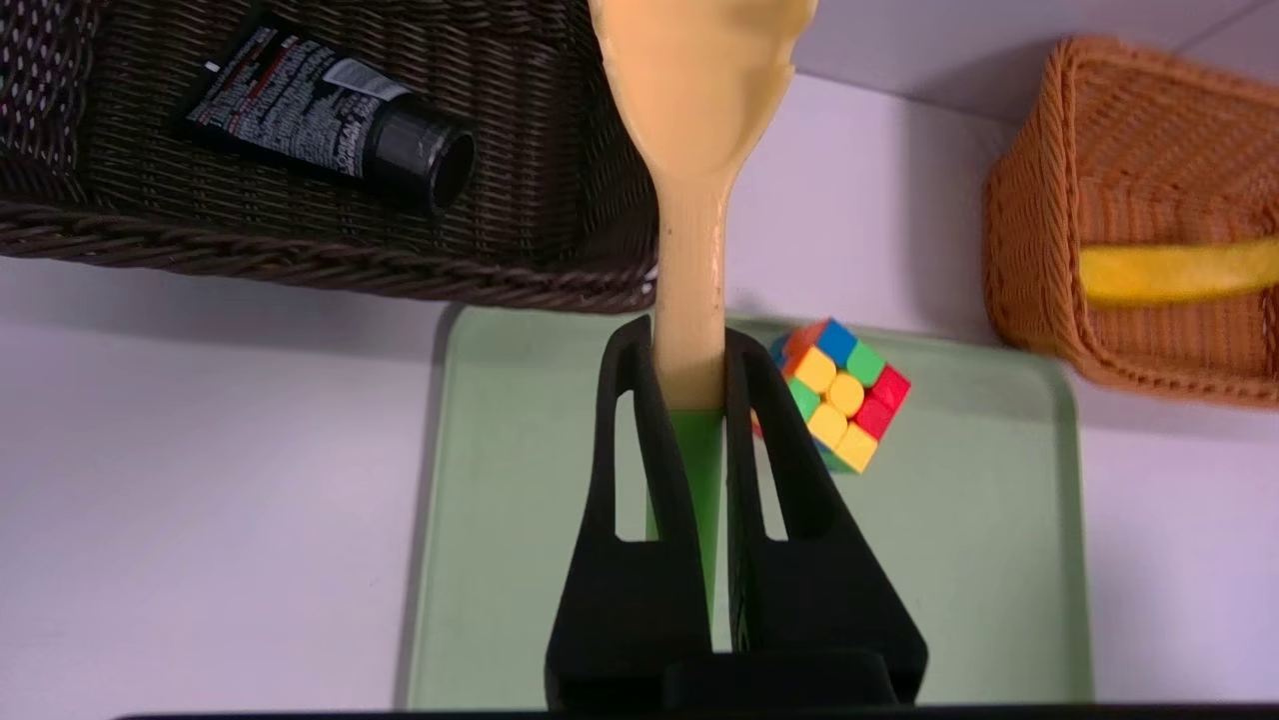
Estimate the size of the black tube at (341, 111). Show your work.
True size ~ 13.6 cm
Opposite edges: (204, 69), (475, 152)
Apparent size = sqrt((475 - 204)**2 + (152 - 69)**2) = 283 px
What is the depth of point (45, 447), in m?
0.277
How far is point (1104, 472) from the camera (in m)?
0.416
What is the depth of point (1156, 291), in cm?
39.9
